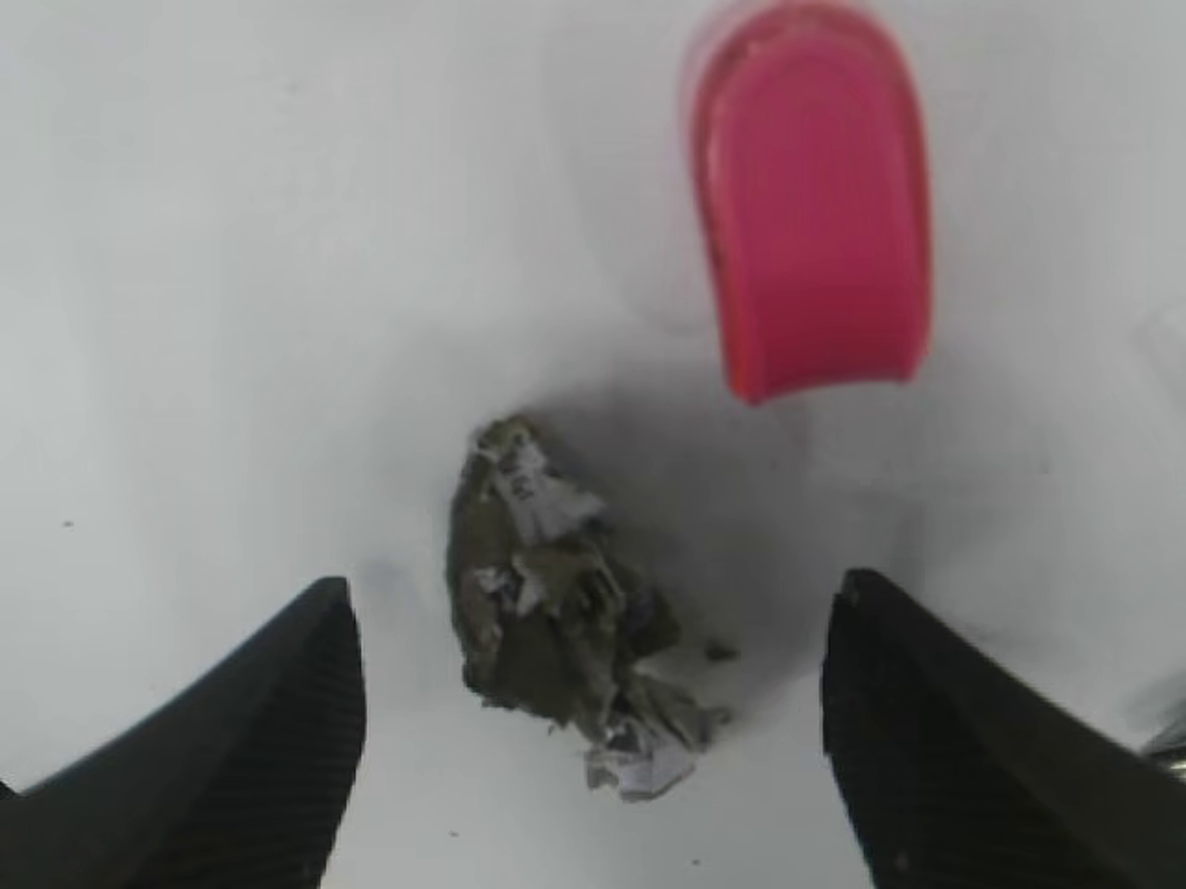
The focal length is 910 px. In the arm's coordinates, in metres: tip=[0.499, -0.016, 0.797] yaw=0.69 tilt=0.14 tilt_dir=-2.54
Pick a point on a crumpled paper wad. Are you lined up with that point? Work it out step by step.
Crumpled paper wad: pixel (555, 602)
Going straight down, the gripper lands at: (587, 599)
Gap right in the image ≈ -0.003 m
Gap up in the image ≈ 0.006 m
Image right, in the arm's axes = (cos(yaw), sin(yaw)) = (cos(0.69), sin(0.69)) = (0.771, 0.637)
Image up, in the arm's axes = (-sin(yaw), cos(yaw)) = (-0.637, 0.771)
Move = gap right × image right + gap up × image up = -0.003 × (0.771, 0.637) + 0.006 × (-0.637, 0.771) = (-0.006, 0.003) m
Goal = tip + move = (0.499, -0.016) + (-0.006, 0.003) = (0.493, -0.013) m
Length of the move = √((-0.006)² + 0.003²) = 0.007 m
Lined up (within 0.02 m)? 0.007 < 0.02, so yes
